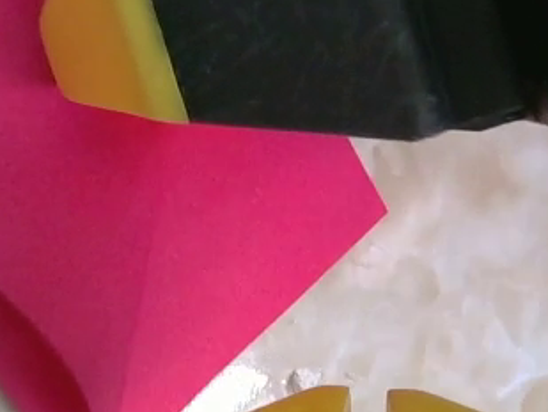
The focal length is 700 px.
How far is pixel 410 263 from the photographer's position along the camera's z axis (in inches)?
7.28

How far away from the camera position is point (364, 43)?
87mm

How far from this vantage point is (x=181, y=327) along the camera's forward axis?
146mm

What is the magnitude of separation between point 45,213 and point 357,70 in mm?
70

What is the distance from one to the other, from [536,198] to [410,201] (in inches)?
2.39

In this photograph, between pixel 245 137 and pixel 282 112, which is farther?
pixel 245 137

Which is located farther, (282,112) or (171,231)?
(171,231)

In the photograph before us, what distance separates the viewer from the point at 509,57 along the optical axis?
0.277 feet

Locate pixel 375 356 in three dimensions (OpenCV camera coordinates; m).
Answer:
(0.026, 0.037, 0.176)

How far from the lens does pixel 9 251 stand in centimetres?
12.8

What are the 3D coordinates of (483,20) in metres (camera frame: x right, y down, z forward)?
(0.026, -0.023, 0.083)

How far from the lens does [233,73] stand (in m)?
0.09

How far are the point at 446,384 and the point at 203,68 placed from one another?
0.13m

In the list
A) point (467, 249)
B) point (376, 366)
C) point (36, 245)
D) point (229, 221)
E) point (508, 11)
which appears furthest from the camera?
point (467, 249)

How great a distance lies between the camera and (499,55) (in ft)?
0.28

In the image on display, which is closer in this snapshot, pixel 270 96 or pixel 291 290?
pixel 270 96

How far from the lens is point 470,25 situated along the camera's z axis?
0.277 ft

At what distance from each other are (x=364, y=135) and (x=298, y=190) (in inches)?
2.91

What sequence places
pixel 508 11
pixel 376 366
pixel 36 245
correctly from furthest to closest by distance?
pixel 376 366, pixel 36 245, pixel 508 11

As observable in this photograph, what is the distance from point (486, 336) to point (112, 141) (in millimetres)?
123

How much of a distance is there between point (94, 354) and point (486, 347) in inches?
4.58

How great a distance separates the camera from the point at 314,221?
16.7 cm

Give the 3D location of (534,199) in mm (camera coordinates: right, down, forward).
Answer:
(85, -2, 221)
